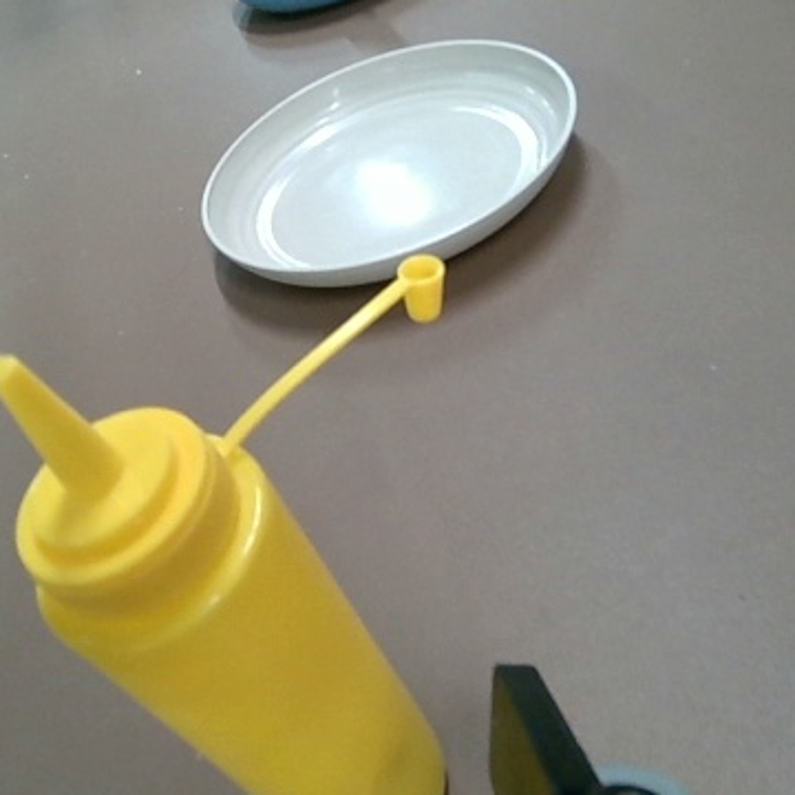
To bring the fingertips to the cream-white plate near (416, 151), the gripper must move 73 millimeters to the right, 143 millimeters up and 317 millimeters forward.
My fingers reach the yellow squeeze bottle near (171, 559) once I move 11 millimeters to the left, 33 millimeters up and 24 millimeters back.
